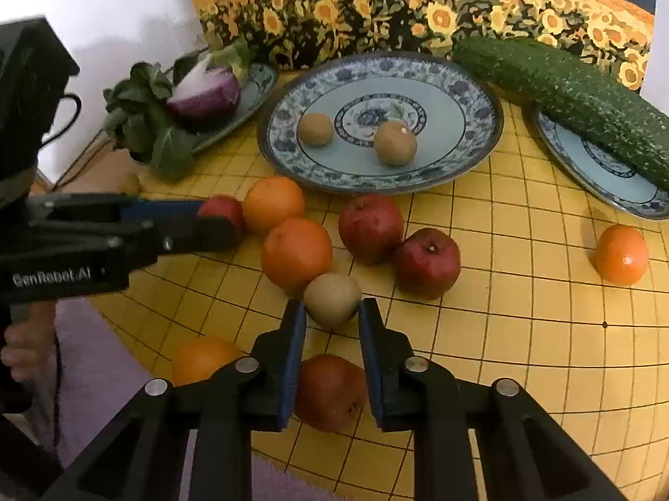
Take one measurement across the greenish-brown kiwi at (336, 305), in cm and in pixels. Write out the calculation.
True span ≈ 2.2 cm
Edges: (315, 278), (349, 320)
Span in the image = √((349 - 315)² + (320 - 278)²) = 54 px
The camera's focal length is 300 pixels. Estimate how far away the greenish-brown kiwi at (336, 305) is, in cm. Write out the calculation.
Distance = focal length · true span / span in the image = 300 · 2.2 / 54 = 12.2 cm
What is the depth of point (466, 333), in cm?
12.1
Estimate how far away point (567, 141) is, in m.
0.161
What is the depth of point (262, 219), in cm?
15.2
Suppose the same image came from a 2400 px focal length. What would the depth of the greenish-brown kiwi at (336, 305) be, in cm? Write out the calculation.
Distance = focal length · true span / span in the image = 2400 · 2.2 / 54 = 97.8 cm
